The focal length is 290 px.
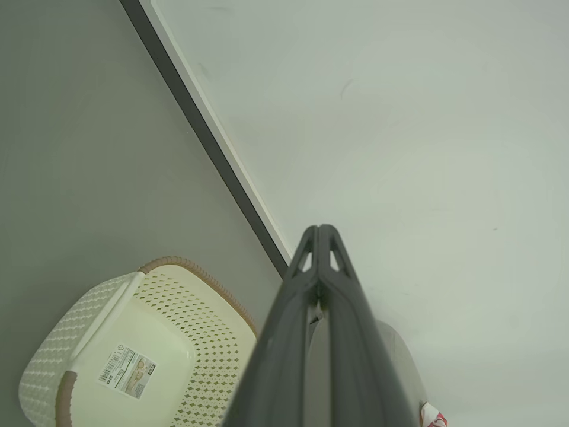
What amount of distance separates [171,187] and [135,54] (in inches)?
10.37

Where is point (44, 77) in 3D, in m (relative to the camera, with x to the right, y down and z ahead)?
(-0.347, -0.196, 0.429)

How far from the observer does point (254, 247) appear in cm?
80.6

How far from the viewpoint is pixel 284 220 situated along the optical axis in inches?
31.95

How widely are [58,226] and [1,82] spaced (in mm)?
199

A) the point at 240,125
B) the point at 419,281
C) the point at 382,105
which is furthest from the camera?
the point at 419,281

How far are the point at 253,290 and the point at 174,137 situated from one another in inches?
16.59

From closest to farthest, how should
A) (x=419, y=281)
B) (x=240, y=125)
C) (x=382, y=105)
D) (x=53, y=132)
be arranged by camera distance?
1. (x=53, y=132)
2. (x=382, y=105)
3. (x=240, y=125)
4. (x=419, y=281)

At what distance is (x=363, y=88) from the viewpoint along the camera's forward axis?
0.53m

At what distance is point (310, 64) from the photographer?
1.720ft

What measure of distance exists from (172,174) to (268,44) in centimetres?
31.5

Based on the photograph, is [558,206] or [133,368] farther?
[558,206]

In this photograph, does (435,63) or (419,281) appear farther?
(419,281)

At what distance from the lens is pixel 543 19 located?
14.81 inches

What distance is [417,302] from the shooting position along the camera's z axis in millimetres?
894

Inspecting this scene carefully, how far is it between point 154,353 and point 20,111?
1.319 feet

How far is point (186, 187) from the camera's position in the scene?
0.64 metres

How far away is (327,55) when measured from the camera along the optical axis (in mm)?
505

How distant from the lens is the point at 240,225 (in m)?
0.78

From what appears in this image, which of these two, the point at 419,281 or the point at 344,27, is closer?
the point at 344,27

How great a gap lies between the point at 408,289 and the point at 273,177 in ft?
1.78

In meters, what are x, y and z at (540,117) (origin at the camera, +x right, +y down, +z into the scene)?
(0.463, -0.175, 0.463)

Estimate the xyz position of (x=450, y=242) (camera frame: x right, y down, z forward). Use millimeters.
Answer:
(426, 75, 703)
